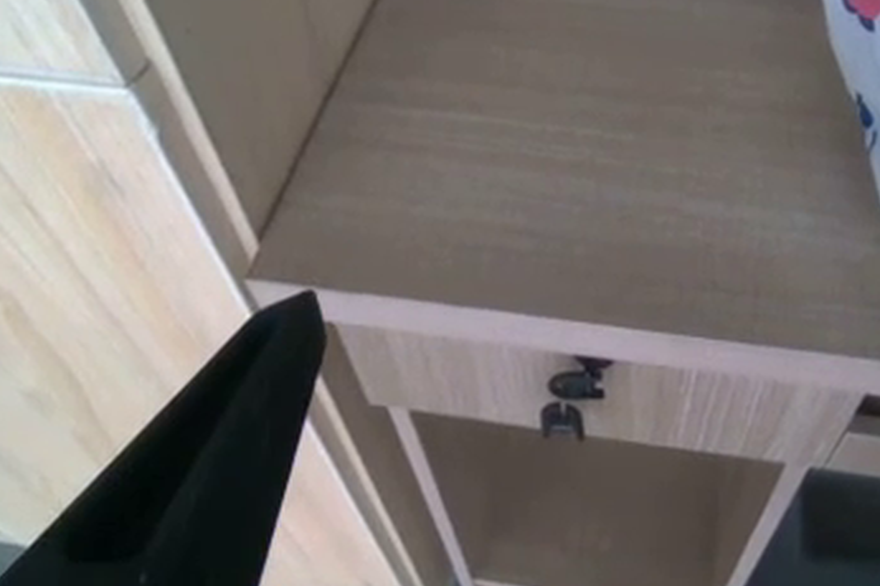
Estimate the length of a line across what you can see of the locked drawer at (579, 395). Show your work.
Physical size: about 28.3 cm
Endpoints: (356, 367), (842, 428)
Size in the image = sqrt((842 - 356)^2 + (428 - 367)^2) = 490 px
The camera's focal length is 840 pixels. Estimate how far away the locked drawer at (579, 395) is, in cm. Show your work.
Distance from the camera = focal length * physical size / size in the image = 840 * 28.3 / 490 = 48.5 cm
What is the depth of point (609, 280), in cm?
40.7
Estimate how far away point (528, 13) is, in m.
0.52
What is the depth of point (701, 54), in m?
0.50
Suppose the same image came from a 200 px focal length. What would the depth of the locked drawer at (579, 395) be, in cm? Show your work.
Distance from the camera = focal length * physical size / size in the image = 200 * 28.3 / 490 = 11.6 cm
